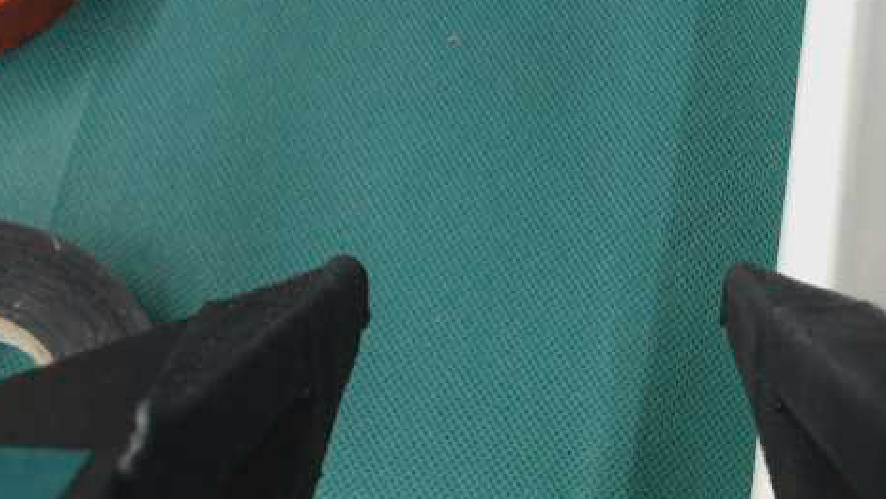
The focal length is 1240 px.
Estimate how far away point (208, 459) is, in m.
0.100
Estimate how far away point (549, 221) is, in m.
0.255
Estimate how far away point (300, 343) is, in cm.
12.3
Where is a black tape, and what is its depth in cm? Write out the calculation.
Pixel: (39, 286)
Opposite edges: (33, 356), (72, 244)
Size in the image = √((72 − 33)² + (356 − 244)²) = 119 px
Actual size ≈ 2.0 cm
Depth = focal length × actual size ÷ size in the image = 1240 × 2.0 ÷ 119 = 20.8 cm
